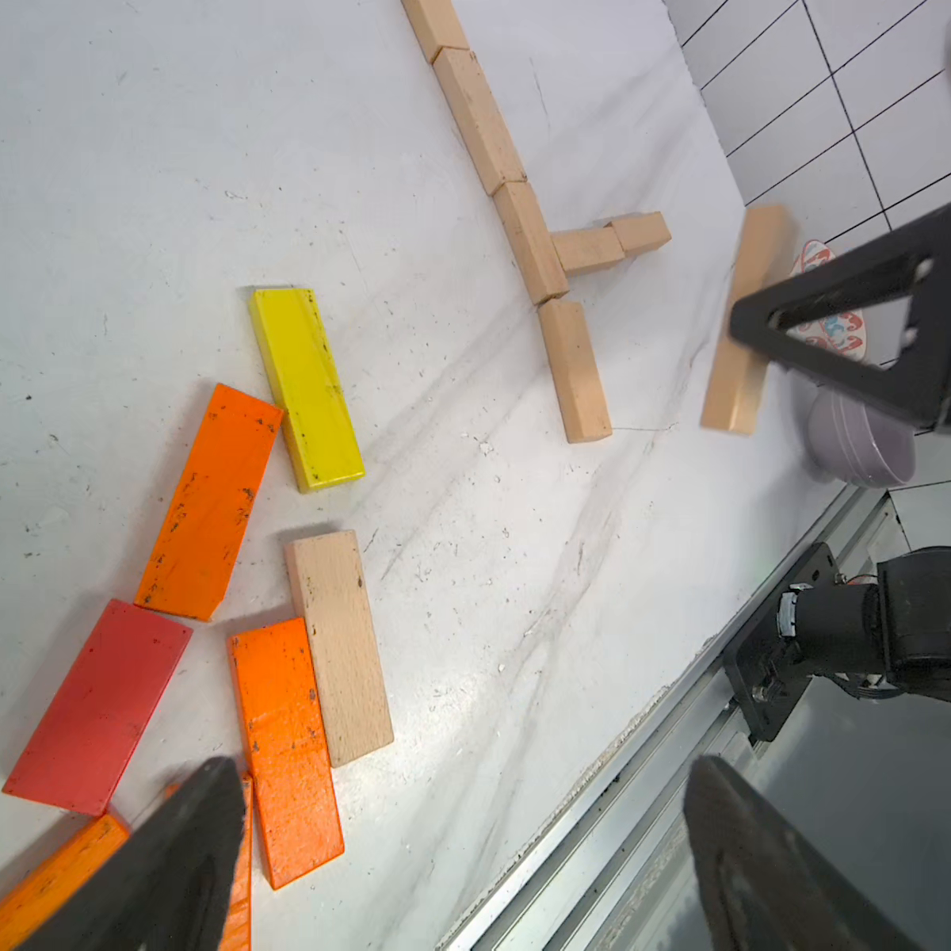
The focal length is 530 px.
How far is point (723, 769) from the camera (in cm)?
8.7
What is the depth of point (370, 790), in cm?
23.6
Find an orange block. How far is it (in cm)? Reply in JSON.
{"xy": [285, 750], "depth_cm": 20.8}
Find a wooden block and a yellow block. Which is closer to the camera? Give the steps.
Wooden block: pixel (190, 566), depth ≈ 20.3 cm
Yellow block: pixel (285, 311), depth ≈ 24.6 cm
Compare the depths: 20.3 < 24.6
Closer: wooden block
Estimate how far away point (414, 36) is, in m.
0.350
